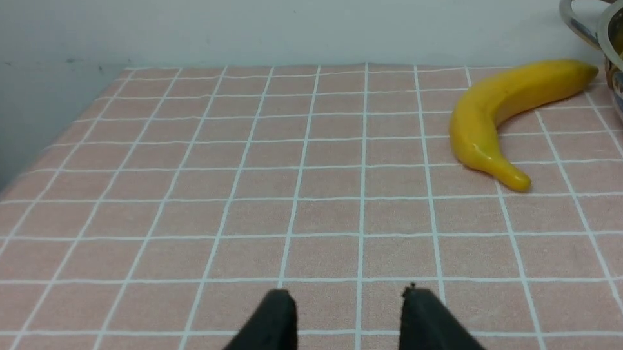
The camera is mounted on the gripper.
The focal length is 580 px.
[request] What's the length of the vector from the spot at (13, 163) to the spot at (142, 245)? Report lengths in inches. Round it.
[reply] ~14 in.
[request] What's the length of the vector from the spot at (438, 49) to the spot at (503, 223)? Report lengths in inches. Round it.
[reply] ~8 in.
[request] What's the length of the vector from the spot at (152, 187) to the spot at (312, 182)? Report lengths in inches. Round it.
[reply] ~4 in.
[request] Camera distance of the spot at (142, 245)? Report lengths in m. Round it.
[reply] ~0.35 m.
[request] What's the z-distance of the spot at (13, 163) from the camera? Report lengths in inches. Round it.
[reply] ~25 in.
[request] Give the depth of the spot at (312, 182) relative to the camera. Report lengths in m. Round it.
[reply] ~0.39 m.
